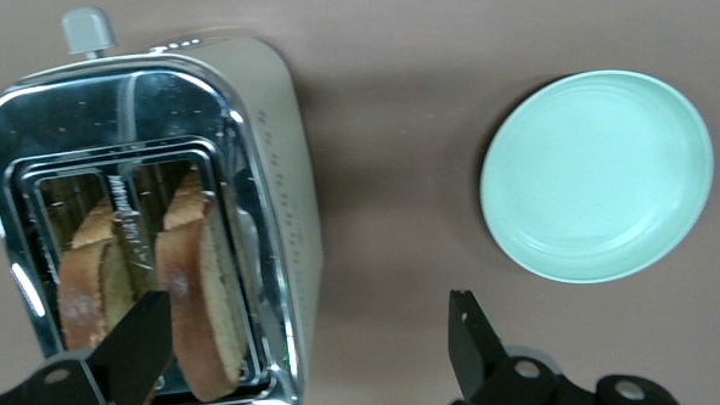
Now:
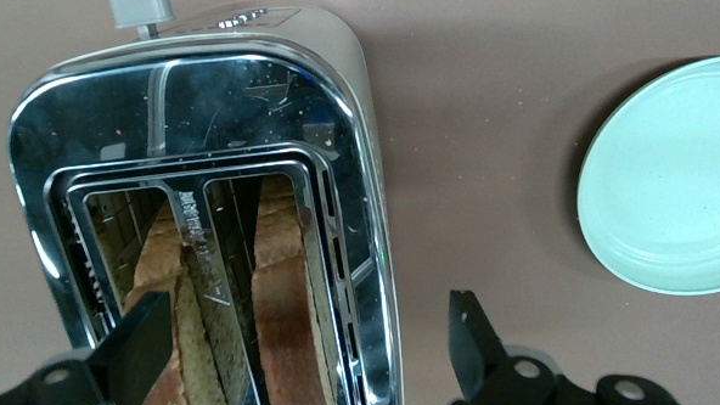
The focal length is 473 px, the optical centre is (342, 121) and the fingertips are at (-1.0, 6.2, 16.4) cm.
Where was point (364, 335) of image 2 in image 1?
[262, 294]
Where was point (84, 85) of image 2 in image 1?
[36, 94]
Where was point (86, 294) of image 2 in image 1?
[38, 264]
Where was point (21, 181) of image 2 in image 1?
out of view
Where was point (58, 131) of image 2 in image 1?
[17, 130]
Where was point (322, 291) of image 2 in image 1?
[226, 258]
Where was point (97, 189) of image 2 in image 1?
[47, 175]
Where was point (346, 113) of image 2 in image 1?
[231, 112]
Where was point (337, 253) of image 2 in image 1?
[236, 225]
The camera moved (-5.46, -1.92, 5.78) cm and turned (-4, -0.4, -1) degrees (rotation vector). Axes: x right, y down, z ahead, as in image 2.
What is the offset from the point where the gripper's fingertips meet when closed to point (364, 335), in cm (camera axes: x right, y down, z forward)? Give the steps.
In image 1: (262, 294)
Lens distortion: small
With the camera's turn undone = (262, 294) rotated by (4, 0.4, 1) degrees = (264, 256)
Shift in x = 264 − 364 = -100 px
Pixels from centre = 264 − 342 = -78 px
Depth = (focal length × move right − pixels from centre × move ahead) ÷ shift = (473 × (-5.46) − (-78) × 5.78) ÷ (-100) = (-2582.58 − (-450.84)) ÷ (-100) = -2131.74 ÷ (-100) = 21.3 cm
Right of the camera = (x − centre x) × depth ÷ focal length = (364 − 342) × 21.3 ÷ 473 = 1.0 cm
Down from the camera = (y − centre y) × depth ÷ focal length = (335 − 121) × 21.3 ÷ 473 = 9.6 cm
From the fingertips = (right, down, depth) − fingertips = (1.0, 9.6, 21.3) − (-1.0, 6.2, 16.4) = (2.0, 3.4, 4.9) cm
If I closed now, would that point be between the fingertips? no
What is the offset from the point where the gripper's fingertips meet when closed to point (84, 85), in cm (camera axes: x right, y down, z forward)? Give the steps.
In image 1: (36, 94)
Lens distortion: small
With the camera's turn undone = (36, 94) rotated by (4, 0.4, 1) degrees = (39, 56)
Shift in x = 39 − 84 = -45 px
Pixels from centre = 39 − 342 = -303 px
Depth = (focal length × move right − pixels from centre × move ahead) ÷ shift = (473 × (-5.46) − (-303) × 5.78) ÷ (-45) = (-2582.58 − (-1751.34)) ÷ (-45) = -831.24 ÷ (-45) = 18.5 cm
Right of the camera = (x − centre x) × depth ÷ focal length = (84 − 342) × 18.5 ÷ 473 = -10.1 cm
Down from the camera = (y − centre y) × depth ÷ focal length = (85 − 121) × 18.5 ÷ 473 = -1.4 cm
From the fingertips = (right, down, depth) − fingertips = (-10.1, -1.4, 18.5) − (-1.0, 6.2, 16.4) = (-9.1, -7.6, 2.1) cm
If I closed now, would that point be between the fingertips? no
